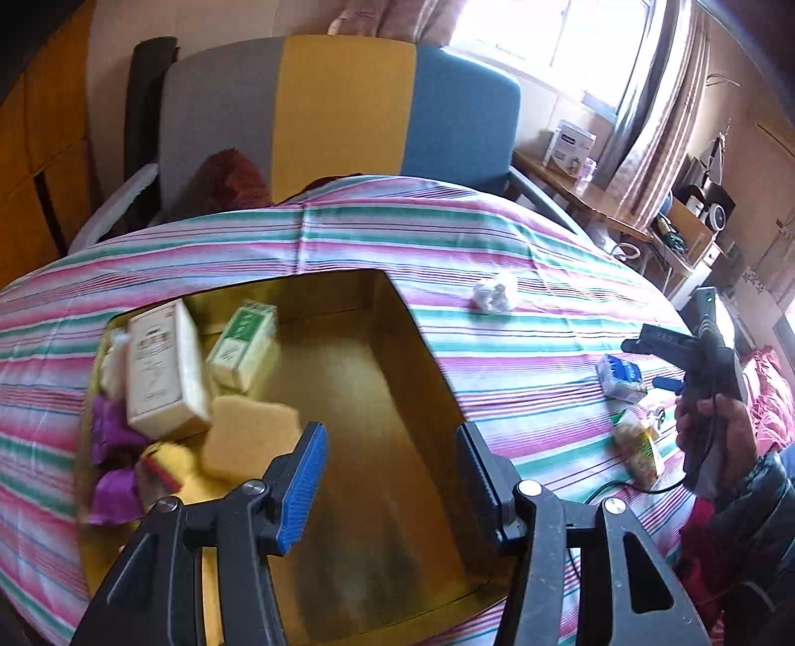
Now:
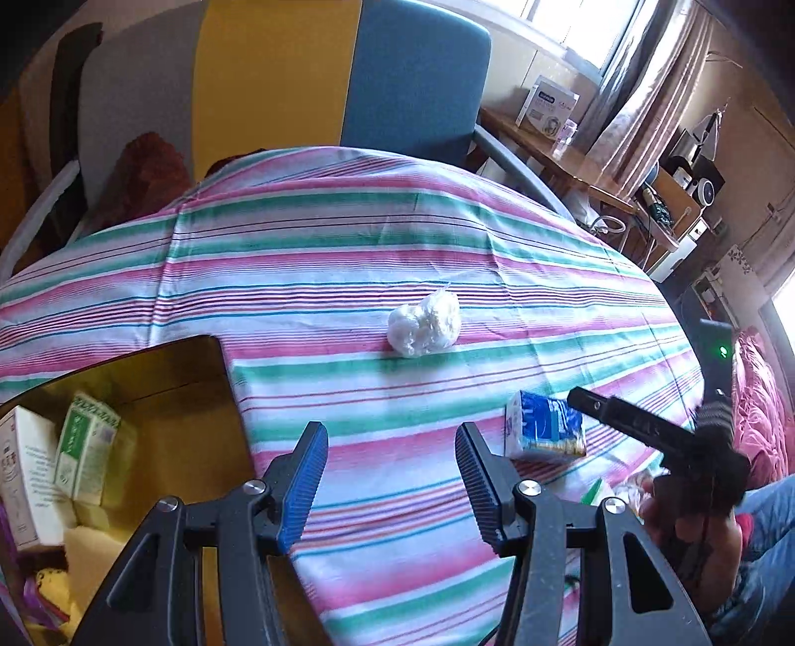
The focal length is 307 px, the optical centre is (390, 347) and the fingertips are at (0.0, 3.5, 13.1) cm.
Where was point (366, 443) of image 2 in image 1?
[467, 357]
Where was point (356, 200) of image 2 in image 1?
[440, 215]
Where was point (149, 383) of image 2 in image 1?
[313, 304]
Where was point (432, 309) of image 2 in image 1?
[501, 283]
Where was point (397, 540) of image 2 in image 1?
[493, 420]
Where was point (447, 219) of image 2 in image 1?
[502, 233]
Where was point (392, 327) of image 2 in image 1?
[476, 291]
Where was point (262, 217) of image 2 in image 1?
[374, 220]
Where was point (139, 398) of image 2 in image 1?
[294, 318]
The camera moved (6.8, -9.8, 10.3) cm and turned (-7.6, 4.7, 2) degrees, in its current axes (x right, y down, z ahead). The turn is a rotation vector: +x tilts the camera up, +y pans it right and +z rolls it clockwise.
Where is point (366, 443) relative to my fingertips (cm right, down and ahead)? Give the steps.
Match in image 1: (467, 357)
Lens distortion: small
Corrected for the turn = (467, 357) rotated by (7.6, -4.7, -2) degrees = (441, 314)
Parallax in y = 314 - 443 = -129 px
Pixels from centre = 314 - 347 = -33 px
Depth = (focal length × move down - pixels from centre × move ahead) / parallax = (307 × (-9.8) - (-33) × 10.3) / (-129) = (-3008.6 - (-339.9)) / (-129) = -2668.7 / (-129) = 20.7 cm
Right of the camera ≈ -1.7 cm
Down from the camera ≈ 6.7 cm
Offset = (right, down, depth) - fingertips = (-1.7, 6.7, 20.7) - (0.0, 3.5, 13.1) = (-1.7, 3.2, 7.6) cm
Between the fingers? no
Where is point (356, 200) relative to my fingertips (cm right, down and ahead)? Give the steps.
Match in image 1: (440, 215)
Lens distortion: too large to triangulate
Depth by eye ≈ 28.7 cm
Right of the camera ≈ -3.6 cm
Down from the camera ≈ -15.0 cm
Offset = (right, down, depth) - fingertips = (-3.6, -15.0, 28.7) - (0.0, 3.5, 13.1) = (-3.6, -18.5, 15.6) cm
Between the fingers? no
